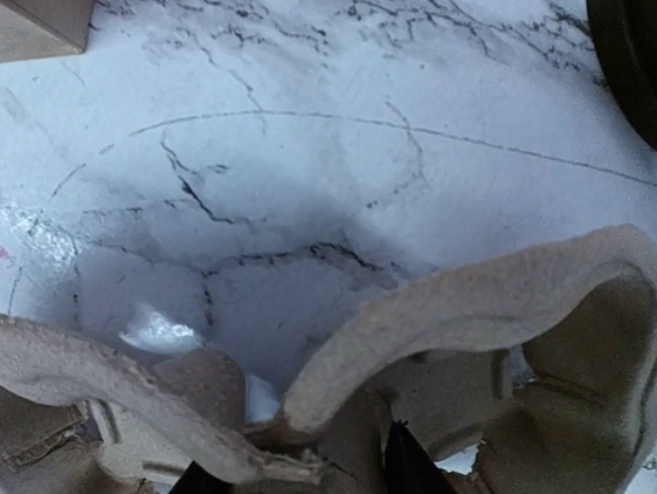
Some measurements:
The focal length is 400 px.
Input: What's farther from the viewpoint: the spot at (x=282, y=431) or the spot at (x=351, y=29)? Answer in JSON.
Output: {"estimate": "spot at (x=351, y=29)"}
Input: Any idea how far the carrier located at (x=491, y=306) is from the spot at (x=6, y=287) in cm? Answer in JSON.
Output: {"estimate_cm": 13.3}
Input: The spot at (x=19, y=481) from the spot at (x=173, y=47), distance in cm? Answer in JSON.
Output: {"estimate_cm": 13.3}
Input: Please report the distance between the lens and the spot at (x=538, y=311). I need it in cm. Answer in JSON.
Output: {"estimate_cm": 7.0}
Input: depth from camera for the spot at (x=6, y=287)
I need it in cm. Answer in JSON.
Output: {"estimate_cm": 9.8}
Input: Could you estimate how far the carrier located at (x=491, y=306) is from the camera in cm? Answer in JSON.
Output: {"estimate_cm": 6.7}
